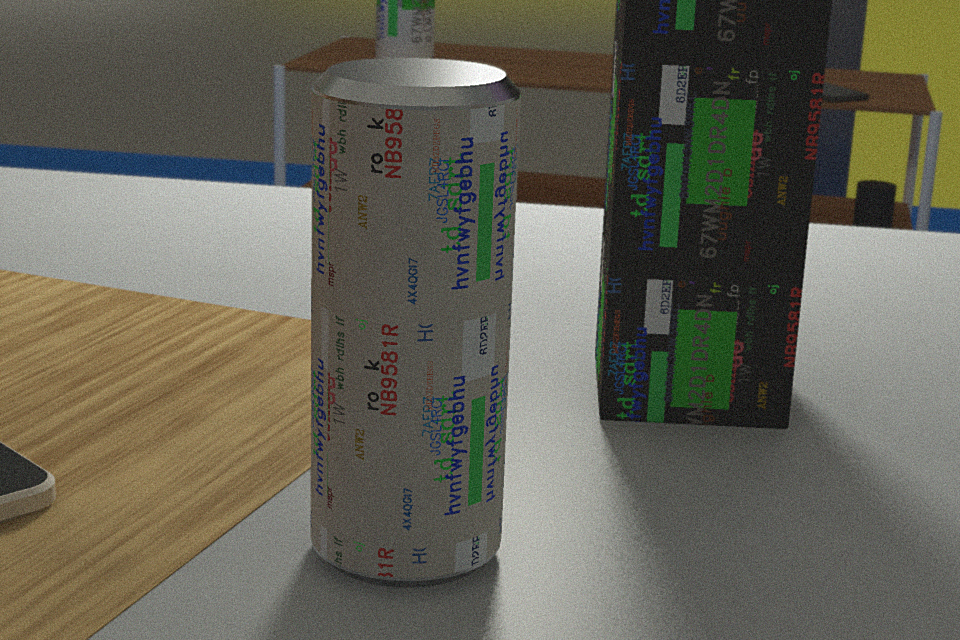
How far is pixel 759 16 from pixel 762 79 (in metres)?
0.020

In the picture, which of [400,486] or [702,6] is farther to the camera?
[702,6]

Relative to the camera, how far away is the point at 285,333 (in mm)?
618

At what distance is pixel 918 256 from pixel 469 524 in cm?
41.5

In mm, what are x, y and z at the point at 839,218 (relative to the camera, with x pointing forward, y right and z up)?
(2234, 507, 143)

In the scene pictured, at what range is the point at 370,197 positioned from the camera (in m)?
0.387

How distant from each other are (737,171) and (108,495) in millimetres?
223

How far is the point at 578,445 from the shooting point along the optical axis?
0.521m

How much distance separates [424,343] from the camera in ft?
1.301

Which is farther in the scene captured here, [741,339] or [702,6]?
[741,339]

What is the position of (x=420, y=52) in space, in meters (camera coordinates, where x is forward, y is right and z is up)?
(2.161, -0.081, 0.365)

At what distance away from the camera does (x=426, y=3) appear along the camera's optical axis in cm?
214.6

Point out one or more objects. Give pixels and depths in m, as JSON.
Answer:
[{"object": "can", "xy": [411, 315], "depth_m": 0.394}]

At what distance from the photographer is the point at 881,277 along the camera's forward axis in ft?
2.381

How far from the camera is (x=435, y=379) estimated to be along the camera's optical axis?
40.0 cm

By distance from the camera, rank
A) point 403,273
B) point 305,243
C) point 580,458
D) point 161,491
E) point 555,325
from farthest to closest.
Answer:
1. point 305,243
2. point 555,325
3. point 580,458
4. point 161,491
5. point 403,273

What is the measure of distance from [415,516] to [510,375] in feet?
0.579

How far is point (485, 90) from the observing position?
15.24 inches
